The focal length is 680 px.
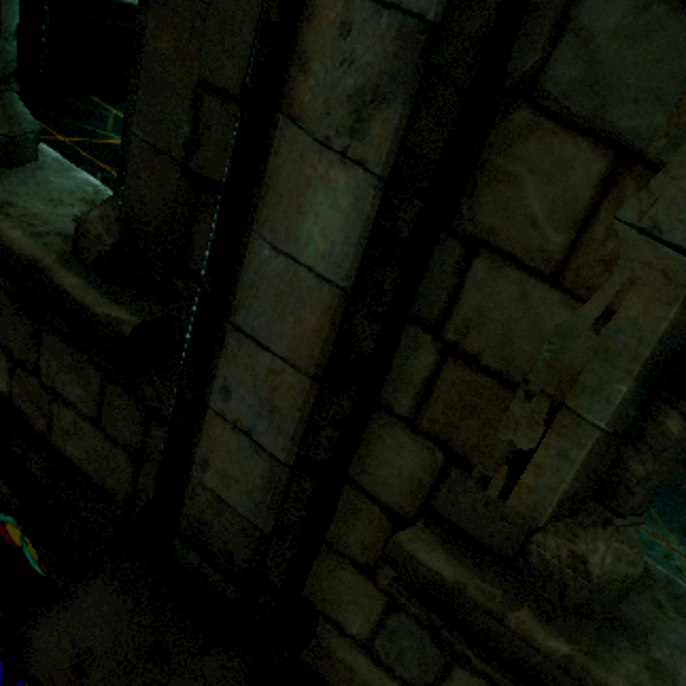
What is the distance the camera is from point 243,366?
2.08 meters

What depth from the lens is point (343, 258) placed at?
1.78 metres

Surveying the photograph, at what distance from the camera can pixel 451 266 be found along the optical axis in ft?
5.78

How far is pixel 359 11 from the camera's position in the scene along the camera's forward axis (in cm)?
163

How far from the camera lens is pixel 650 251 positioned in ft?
4.79

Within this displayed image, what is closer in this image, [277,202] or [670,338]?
[670,338]

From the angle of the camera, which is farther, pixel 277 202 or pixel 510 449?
pixel 277 202

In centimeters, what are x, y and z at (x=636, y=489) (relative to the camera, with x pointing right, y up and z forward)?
(75, -37, 162)

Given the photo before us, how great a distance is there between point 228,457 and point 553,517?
1.05m

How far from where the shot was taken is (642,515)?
1705 millimetres

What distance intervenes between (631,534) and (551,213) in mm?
872

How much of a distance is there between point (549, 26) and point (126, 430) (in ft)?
6.69

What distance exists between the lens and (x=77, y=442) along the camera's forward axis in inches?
117

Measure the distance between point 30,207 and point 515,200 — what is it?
6.44ft

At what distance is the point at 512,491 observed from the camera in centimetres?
177

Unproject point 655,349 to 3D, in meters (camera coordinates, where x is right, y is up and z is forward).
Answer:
(0.71, -0.02, 1.49)

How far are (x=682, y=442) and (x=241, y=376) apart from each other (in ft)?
4.12

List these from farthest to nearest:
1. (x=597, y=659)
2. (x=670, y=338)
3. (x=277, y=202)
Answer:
1. (x=277, y=202)
2. (x=597, y=659)
3. (x=670, y=338)

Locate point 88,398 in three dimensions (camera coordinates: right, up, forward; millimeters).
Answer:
(-996, -241, 2847)

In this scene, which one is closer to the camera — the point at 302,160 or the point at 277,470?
the point at 302,160

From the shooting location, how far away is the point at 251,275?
198cm

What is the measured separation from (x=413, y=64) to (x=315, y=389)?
0.85 metres

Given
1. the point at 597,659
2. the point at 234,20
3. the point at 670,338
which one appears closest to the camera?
the point at 670,338
